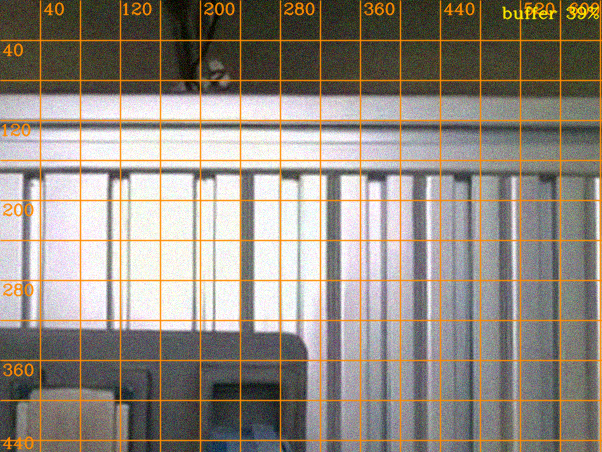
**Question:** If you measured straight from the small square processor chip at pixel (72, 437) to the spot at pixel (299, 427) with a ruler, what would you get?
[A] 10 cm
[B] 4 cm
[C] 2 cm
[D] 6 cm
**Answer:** [A]

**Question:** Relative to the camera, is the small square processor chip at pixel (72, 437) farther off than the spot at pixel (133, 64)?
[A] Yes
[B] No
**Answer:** [B]

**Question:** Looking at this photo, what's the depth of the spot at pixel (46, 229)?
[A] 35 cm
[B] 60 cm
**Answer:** [A]

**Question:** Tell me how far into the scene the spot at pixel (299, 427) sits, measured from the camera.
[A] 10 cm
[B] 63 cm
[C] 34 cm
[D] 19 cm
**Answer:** [C]

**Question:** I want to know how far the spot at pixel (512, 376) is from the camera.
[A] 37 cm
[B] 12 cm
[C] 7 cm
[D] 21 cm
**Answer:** [A]

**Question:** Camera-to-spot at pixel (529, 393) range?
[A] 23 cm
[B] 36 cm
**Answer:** [B]

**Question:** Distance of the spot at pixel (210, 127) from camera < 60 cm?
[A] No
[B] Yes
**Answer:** [B]

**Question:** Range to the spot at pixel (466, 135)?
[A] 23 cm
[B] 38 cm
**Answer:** [B]

